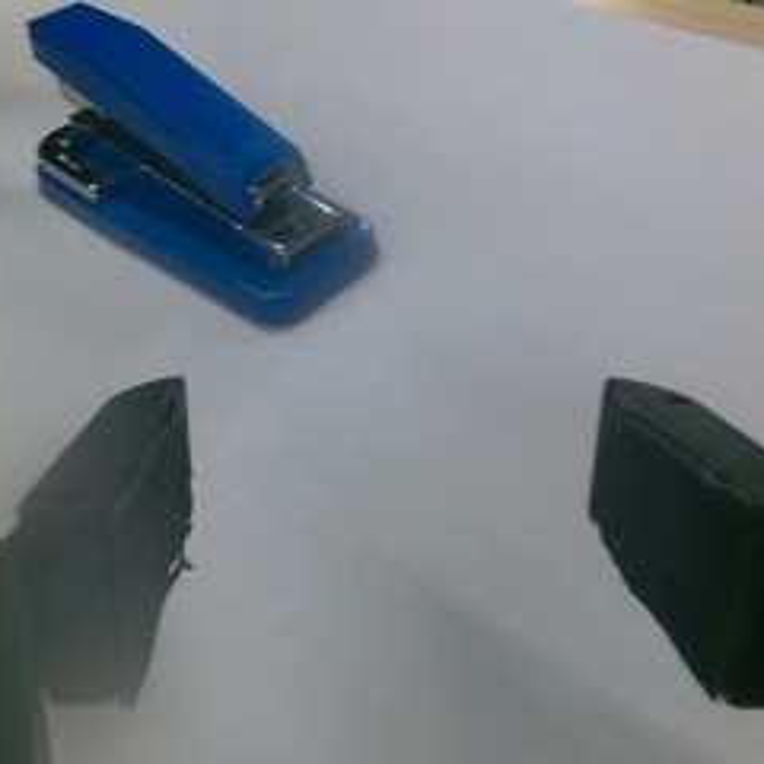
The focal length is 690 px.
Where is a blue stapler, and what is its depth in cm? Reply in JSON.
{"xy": [170, 167], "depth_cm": 21.8}
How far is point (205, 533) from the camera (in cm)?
15.8
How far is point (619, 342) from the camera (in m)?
0.189
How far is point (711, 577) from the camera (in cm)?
7.4
